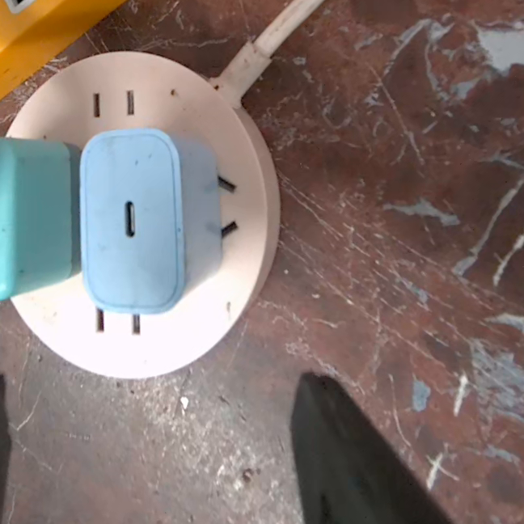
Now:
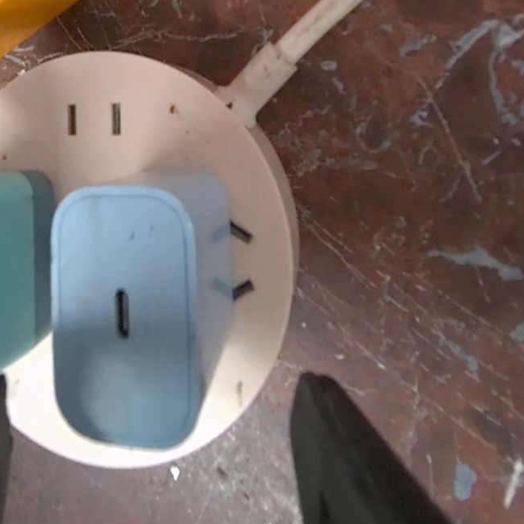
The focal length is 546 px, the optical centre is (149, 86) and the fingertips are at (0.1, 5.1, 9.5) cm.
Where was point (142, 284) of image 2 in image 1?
[144, 196]
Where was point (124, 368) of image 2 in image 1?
[131, 256]
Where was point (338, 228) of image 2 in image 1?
[311, 190]
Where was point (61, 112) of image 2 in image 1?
[88, 100]
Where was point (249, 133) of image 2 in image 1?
[234, 111]
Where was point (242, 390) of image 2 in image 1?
[230, 308]
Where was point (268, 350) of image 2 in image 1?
[249, 276]
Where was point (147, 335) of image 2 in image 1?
[147, 233]
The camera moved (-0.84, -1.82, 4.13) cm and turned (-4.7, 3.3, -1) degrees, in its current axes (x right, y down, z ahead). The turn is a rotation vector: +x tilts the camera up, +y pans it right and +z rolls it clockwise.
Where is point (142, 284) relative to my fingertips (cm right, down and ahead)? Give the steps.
In image 1: (144, 196)
Lens distortion: small
Without the rotation = (144, 196) rotated by (4.7, -3.3, 1) degrees = (111, 150)
Disparity in y = 150 - 284 = -134 px
Pixels from centre = 150 - 86 = 64 px
Depth = (focal length * move down - pixels from centre * move ahead) / disparity = (546 * (-1.82) - 64 * 4.13) / (-134) = (-993.72 - 264.32) / (-134) = -1258.04 / (-134) = 9.4 cm
Right of the camera: about -0.1 cm
Down from the camera: about 3.2 cm
From the fingertips = (right, down, depth) - fingertips = (-0.1, 3.2, 9.4) - (0.1, 5.1, 9.5) = (-0.2, -1.9, -0.1) cm
Between the fingers? maybe
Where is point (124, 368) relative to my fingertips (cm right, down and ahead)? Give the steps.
In image 1: (131, 256)
Lens distortion: small
Without the rotation = (131, 256) rotated by (4.7, -3.3, 1) degrees = (98, 208)
Disparity in y = 208 - 368 = -160 px
Pixels from centre = 208 - 86 = 122 px
Depth = (focal length * move down - pixels from centre * move ahead) / disparity = (546 * (-1.82) - 122 * 4.13) / (-160) = (-993.72 - 503.86) / (-160) = -1497.58 / (-160) = 9.4 cm
Right of the camera: about -0.4 cm
Down from the camera: about 4.5 cm
From the fingertips = (right, down, depth) - fingertips = (-0.4, 4.5, 9.4) - (0.1, 5.1, 9.5) = (-0.5, -0.6, -0.1) cm
Between the fingers? yes
